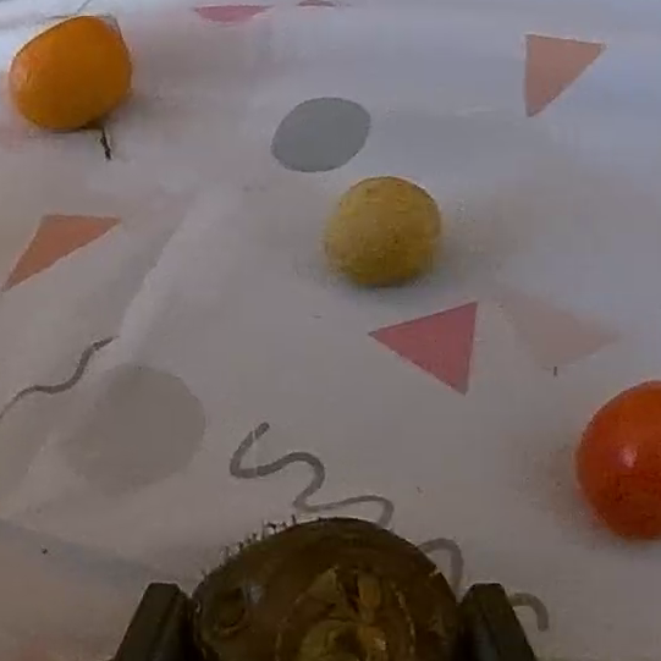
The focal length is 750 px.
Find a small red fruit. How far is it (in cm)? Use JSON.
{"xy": [654, 446], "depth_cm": 11.6}
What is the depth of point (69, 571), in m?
0.127
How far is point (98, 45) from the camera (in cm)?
20.7
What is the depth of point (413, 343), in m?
0.162
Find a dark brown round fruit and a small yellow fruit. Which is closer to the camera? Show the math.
Dark brown round fruit: at (328, 628), depth ≈ 9.9 cm
Small yellow fruit: at (383, 231), depth ≈ 16.4 cm
Compare the depths: 9.9 < 16.4
Answer: dark brown round fruit
